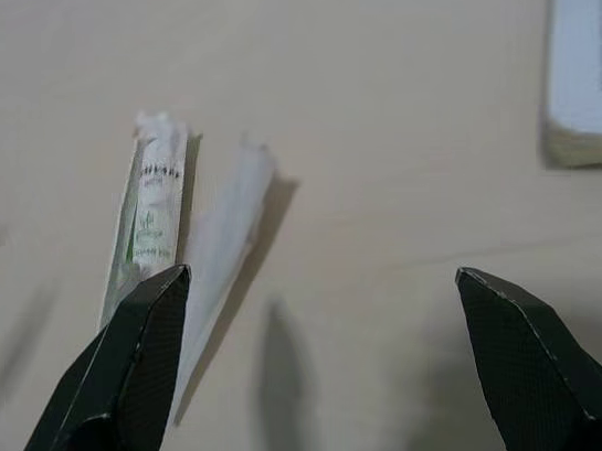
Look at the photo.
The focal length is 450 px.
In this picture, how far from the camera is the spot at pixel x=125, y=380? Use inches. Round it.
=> 3
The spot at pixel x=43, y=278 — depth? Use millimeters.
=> 219
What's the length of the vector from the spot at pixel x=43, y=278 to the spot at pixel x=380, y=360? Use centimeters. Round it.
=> 17
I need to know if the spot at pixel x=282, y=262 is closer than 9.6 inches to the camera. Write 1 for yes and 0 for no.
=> 1
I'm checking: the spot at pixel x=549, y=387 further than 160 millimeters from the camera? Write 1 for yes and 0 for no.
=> 0
